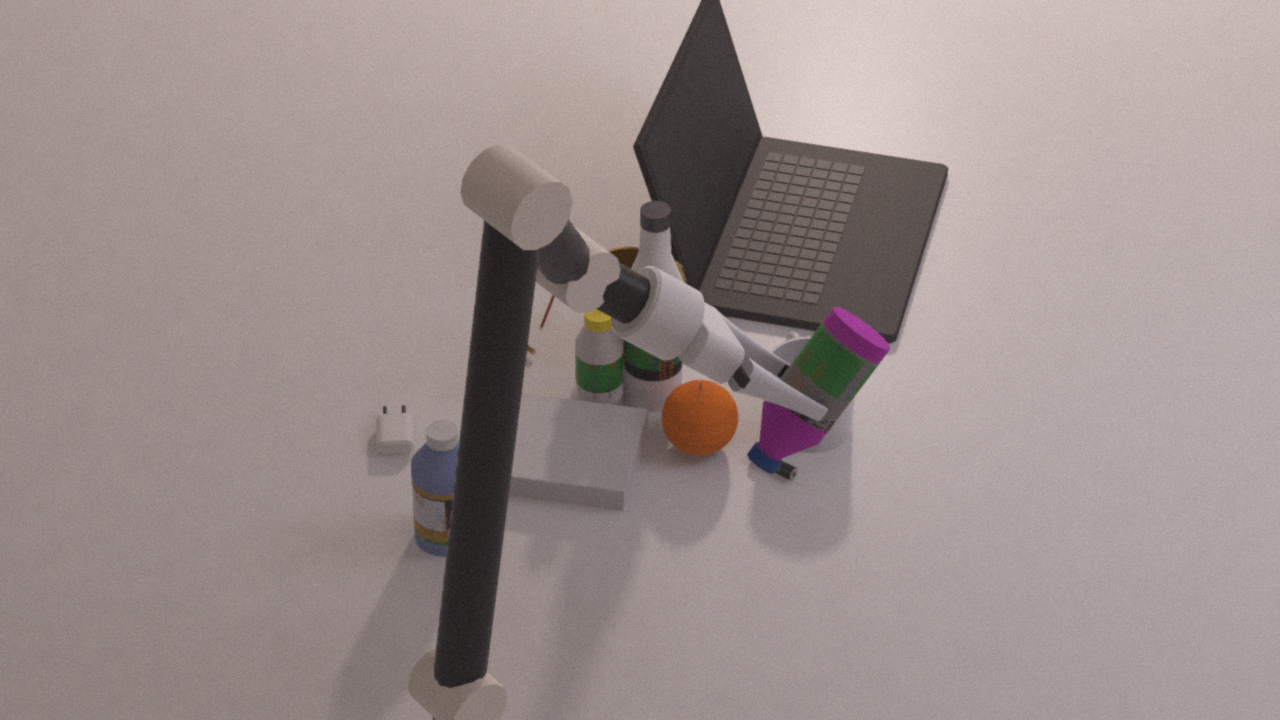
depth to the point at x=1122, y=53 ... 3.43m
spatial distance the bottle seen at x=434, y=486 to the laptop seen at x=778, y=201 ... 0.67m
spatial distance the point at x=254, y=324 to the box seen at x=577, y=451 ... 0.42m
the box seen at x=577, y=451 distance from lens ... 2.80m
